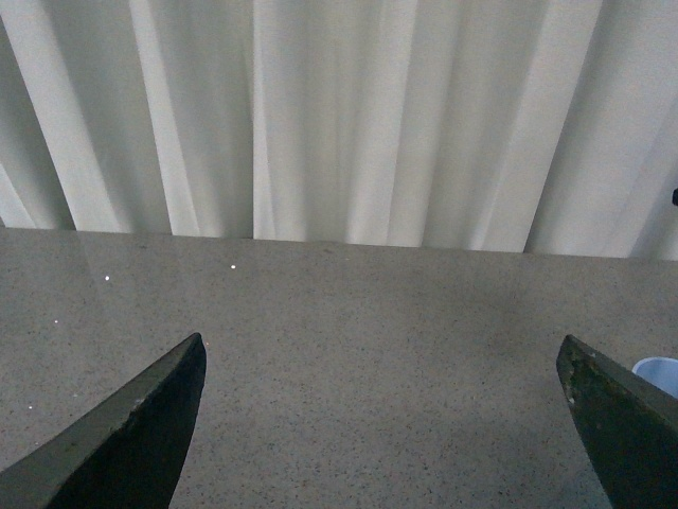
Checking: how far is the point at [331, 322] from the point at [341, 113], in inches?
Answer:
11 in
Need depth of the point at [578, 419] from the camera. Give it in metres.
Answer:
0.09 m
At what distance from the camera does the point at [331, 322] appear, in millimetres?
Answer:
517 mm
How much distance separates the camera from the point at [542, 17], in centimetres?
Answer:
48 cm
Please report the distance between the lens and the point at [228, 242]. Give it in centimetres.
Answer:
69 cm
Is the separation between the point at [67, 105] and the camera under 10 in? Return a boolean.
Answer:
false
